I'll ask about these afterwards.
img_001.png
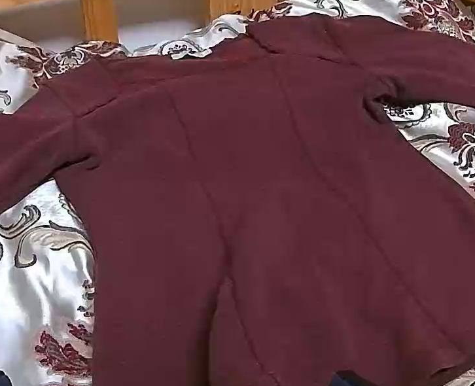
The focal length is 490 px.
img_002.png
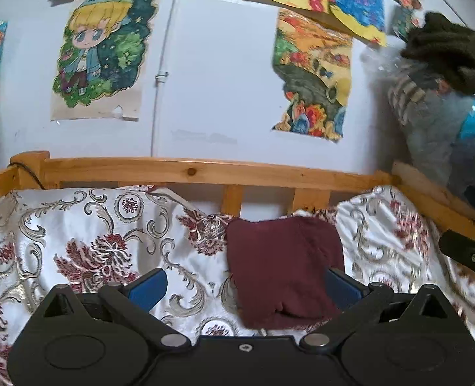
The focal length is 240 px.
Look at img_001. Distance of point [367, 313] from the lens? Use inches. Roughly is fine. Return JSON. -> {"result_in": 12}
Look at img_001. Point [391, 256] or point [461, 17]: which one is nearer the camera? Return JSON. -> {"result": "point [391, 256]"}
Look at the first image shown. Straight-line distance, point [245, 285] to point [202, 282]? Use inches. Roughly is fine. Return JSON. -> {"result_in": 1}
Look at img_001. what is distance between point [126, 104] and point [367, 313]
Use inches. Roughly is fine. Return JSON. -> {"result_in": 13}
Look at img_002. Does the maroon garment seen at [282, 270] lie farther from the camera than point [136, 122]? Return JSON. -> {"result": false}
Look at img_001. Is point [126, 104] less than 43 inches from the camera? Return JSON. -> {"result": true}
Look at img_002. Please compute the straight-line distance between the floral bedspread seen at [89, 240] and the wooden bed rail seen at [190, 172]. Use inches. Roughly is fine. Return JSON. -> {"result_in": 11}
